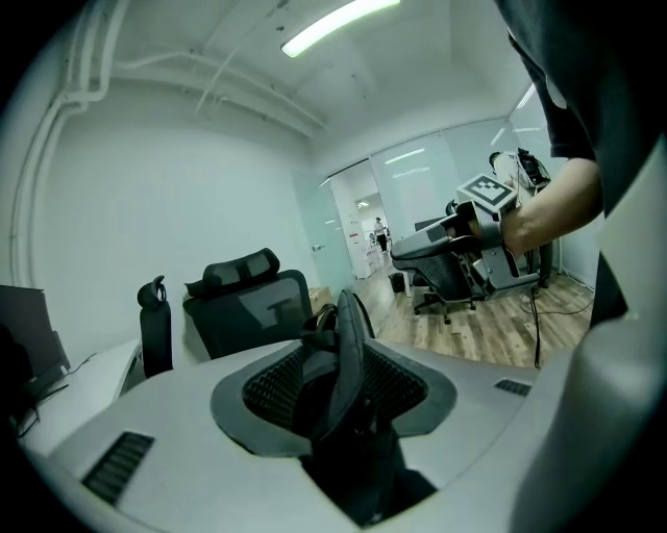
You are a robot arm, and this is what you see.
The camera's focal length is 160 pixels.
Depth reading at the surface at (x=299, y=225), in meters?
2.41 meters

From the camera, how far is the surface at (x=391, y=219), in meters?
2.61 meters

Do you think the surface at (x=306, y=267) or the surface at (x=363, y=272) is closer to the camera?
the surface at (x=306, y=267)

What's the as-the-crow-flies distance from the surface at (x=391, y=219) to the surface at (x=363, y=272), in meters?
1.56 meters

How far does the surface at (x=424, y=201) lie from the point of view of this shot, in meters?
2.25 meters

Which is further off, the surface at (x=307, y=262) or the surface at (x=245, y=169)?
the surface at (x=307, y=262)

